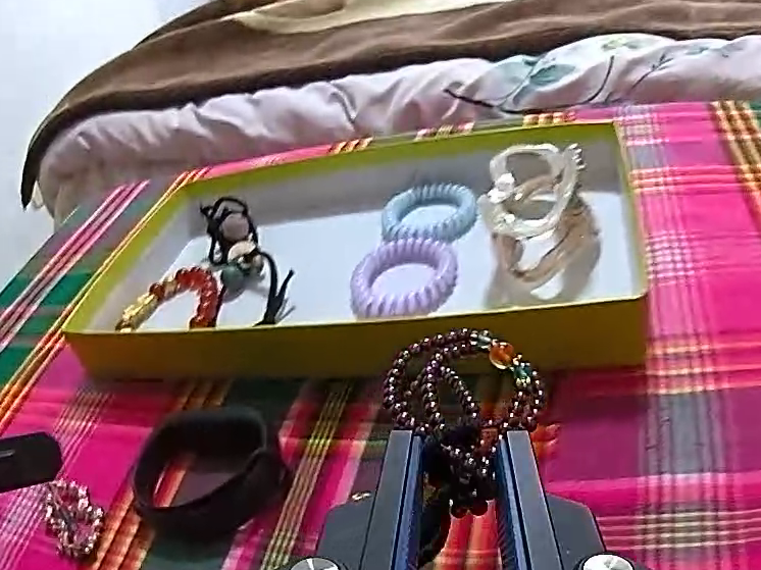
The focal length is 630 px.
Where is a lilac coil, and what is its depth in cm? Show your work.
Position in the image: (425, 251)
Endpoints: (351, 280), (457, 274)
Apparent span = sqrt((457 - 351)**2 + (280 - 274)**2) = 106 px
Actual span ~ 5.2 cm
Depth = focal length * actual span / apparent span = 630 * 5.2 / 106 = 30.9 cm
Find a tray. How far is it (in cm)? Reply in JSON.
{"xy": [317, 210], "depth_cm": 37.9}
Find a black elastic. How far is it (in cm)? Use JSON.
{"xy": [233, 430], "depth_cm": 23.5}
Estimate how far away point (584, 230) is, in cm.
27.6
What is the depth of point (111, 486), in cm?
23.5
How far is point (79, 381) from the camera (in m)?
0.299
